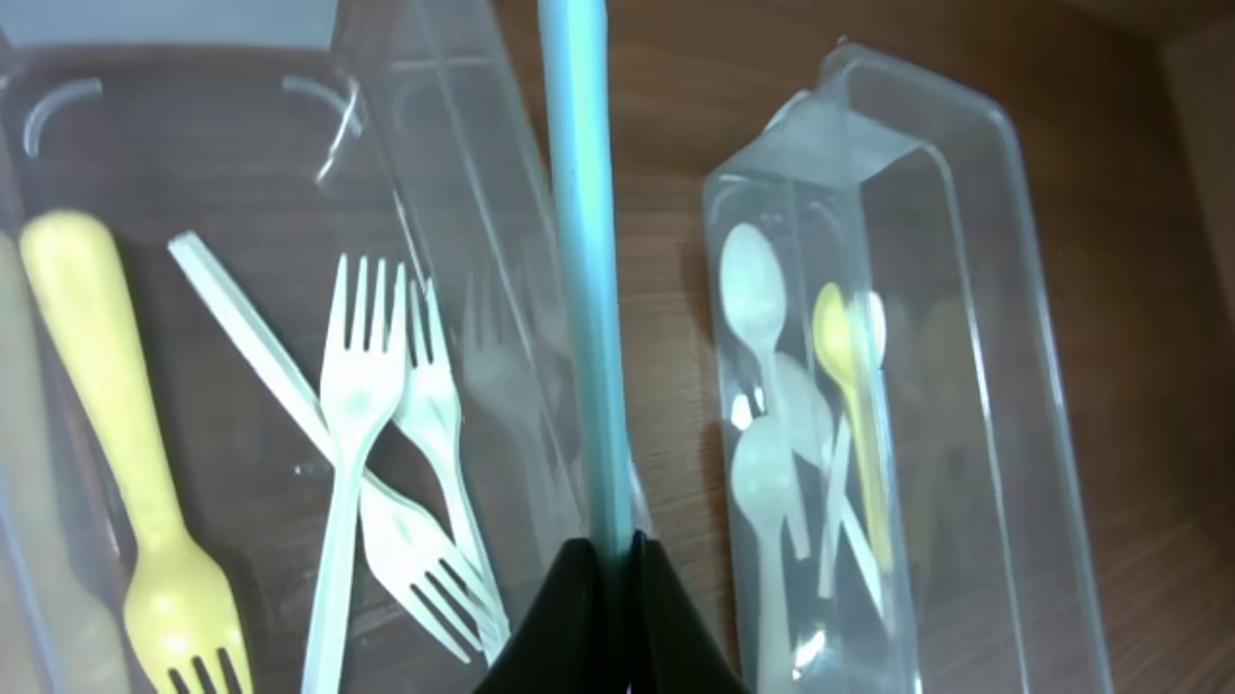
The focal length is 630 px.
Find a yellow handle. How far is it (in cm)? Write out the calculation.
Location: (70, 257)
Edges: (55, 212), (164, 540)
Size in the image = √((164 - 55)² + (540 - 212)²) = 346 px
Actual size ≈ 10.2 cm
Depth = focal length · actual size / size in the image = 630 · 10.2 / 346 = 18.6 cm
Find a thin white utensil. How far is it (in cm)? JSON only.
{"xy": [427, 415], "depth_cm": 23.4}
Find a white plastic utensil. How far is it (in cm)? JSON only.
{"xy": [361, 365], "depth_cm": 22.4}
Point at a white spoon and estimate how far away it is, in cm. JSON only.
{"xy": [761, 471], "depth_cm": 30.1}
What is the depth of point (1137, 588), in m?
0.494
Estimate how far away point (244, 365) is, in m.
0.209
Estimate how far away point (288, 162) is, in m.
0.226
